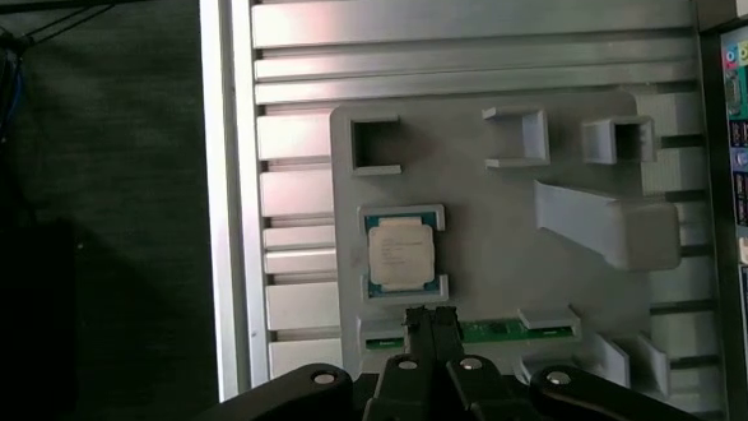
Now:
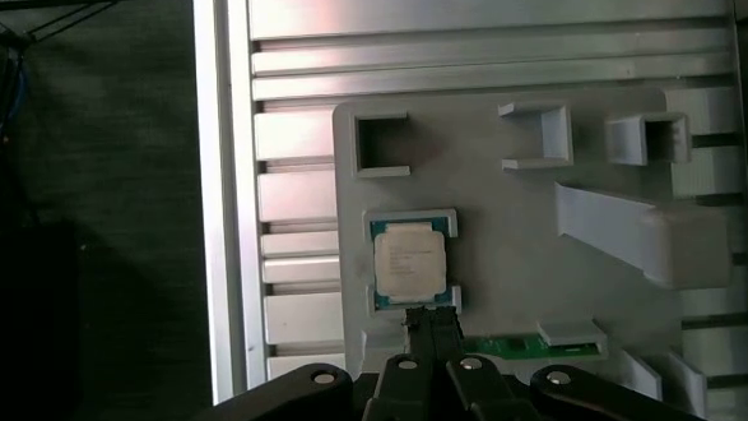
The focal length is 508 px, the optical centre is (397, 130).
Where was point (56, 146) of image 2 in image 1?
[54, 146]
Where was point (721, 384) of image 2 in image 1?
[686, 365]
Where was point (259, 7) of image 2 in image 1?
[261, 17]
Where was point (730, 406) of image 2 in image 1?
[694, 384]
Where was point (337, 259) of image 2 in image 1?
[333, 251]
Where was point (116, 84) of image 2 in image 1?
[113, 86]
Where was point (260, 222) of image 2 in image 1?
[262, 217]
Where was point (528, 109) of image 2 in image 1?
[509, 112]
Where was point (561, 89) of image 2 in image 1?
[541, 95]
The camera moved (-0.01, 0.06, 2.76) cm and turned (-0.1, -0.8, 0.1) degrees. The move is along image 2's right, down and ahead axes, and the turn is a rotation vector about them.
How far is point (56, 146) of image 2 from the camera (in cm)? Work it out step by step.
Same point in image 1: (54, 146)
Lens distortion: small
With the camera's turn undone = (54, 146) rotated by (0.1, 0.8, -0.1) degrees = (64, 146)
Parallax in x = 64 − 56 = 8 px, too small to triangulate
Estimated depth ≈ 118.0 cm
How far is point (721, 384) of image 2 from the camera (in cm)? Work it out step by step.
Same point in image 1: (686, 365)
Lens distortion: small
With the camera's turn undone = (686, 365) rotated by (0.1, 0.8, -0.1) degrees = (696, 365)
Parallax in x = 696 − 721 = -25 px
Pixels from centre = 696 − 397 = 299 px
Depth = (focal length × move right − pixels from centre × move ahead) ÷ parallax = (508 × (-0.01) − 299 × 2.76) ÷ (-25) = (-5.08 − 825.24) ÷ (-25) = -830.32 ÷ (-25) = 33.2 cm
